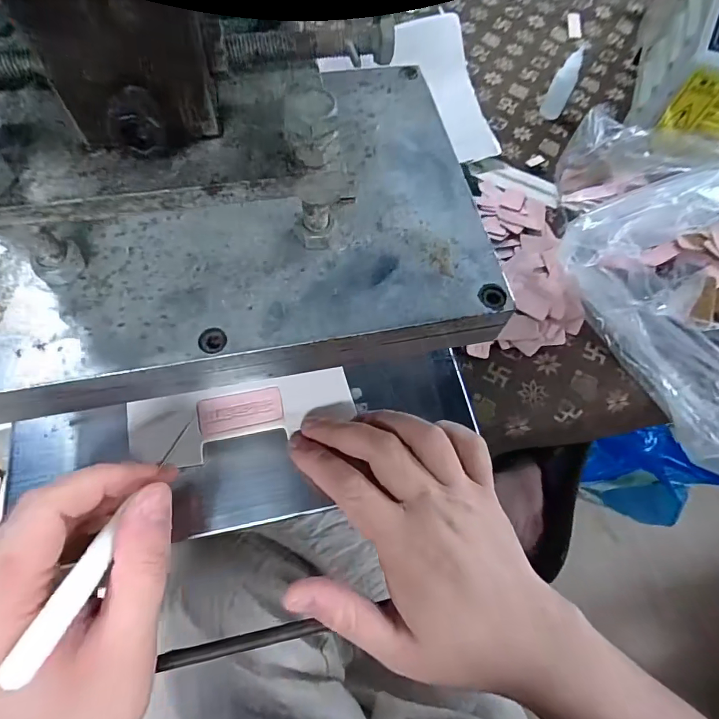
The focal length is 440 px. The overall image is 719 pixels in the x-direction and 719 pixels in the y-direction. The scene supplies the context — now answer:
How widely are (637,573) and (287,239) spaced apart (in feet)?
4.233

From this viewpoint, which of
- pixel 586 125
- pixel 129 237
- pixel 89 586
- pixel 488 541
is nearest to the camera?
pixel 89 586

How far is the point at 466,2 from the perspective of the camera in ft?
1.861

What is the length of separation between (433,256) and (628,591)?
4.163ft

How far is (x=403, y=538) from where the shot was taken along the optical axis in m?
0.224

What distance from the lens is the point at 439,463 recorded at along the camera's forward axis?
23.9cm

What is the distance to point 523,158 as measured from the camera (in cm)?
48.3

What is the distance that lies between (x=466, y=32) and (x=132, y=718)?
2.328 ft

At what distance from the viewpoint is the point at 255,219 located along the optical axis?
217mm

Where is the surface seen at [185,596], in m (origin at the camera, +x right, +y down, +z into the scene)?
(-0.138, 0.188, 0.350)

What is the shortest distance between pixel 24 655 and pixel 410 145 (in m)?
0.281

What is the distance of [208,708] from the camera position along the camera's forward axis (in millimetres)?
343

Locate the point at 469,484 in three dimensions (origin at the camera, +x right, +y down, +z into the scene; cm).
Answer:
(6.0, 6.9, 24.3)

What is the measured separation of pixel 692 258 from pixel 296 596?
17.26 inches

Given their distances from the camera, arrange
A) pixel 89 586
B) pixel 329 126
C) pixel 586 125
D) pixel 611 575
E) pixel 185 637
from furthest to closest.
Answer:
pixel 611 575 > pixel 586 125 > pixel 185 637 > pixel 89 586 > pixel 329 126

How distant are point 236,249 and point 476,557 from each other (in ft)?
0.643

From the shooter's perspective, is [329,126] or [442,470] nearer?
[329,126]

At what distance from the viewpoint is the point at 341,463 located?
0.788ft

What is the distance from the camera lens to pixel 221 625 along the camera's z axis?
346mm

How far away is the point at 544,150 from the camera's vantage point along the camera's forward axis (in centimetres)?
49.4

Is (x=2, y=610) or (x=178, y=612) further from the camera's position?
(x=178, y=612)

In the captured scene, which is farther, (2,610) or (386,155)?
(386,155)

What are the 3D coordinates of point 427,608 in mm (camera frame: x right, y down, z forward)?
(33, 122, 216)
